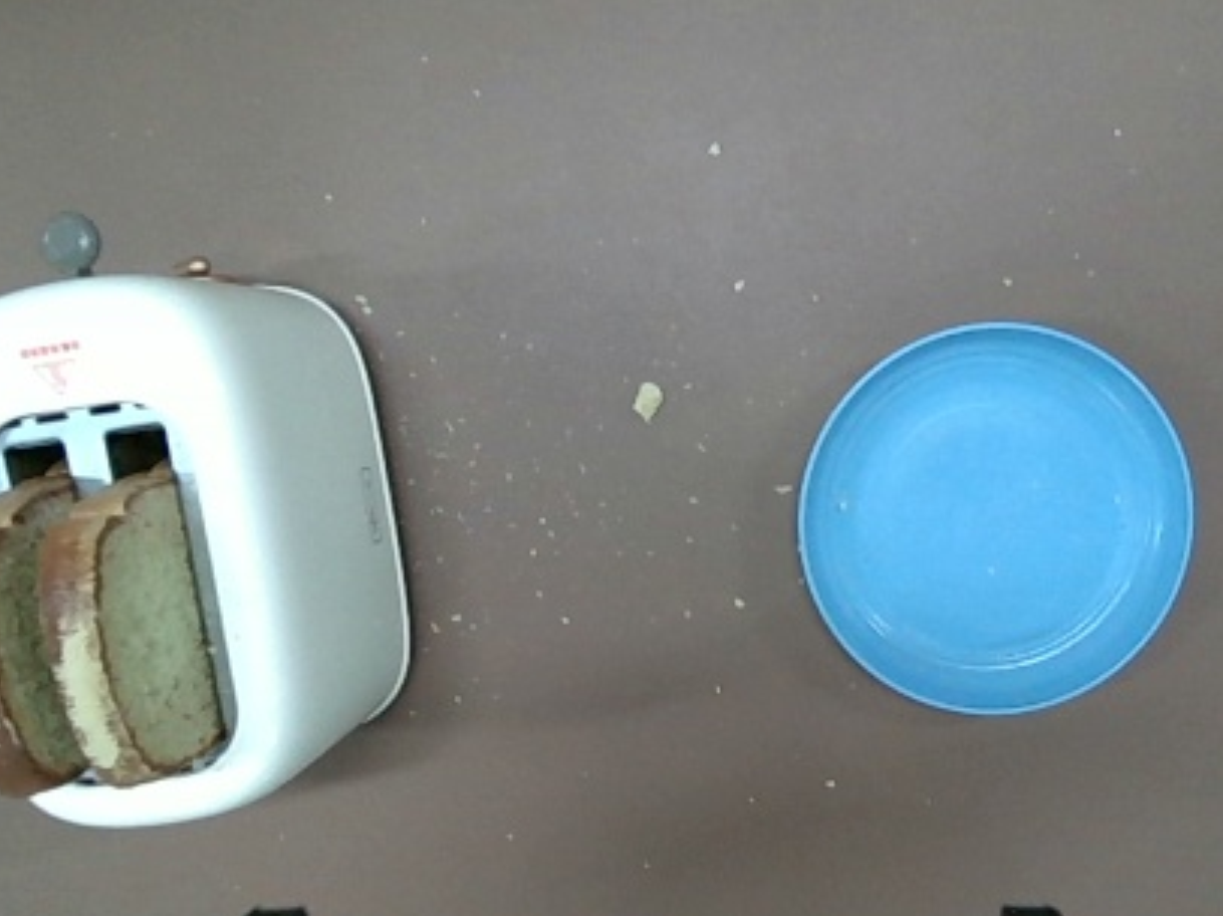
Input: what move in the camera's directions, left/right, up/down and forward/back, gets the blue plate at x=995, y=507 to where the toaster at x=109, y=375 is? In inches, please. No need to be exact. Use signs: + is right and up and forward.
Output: [-15, +2, -6]
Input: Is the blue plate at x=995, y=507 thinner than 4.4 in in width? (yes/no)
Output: no
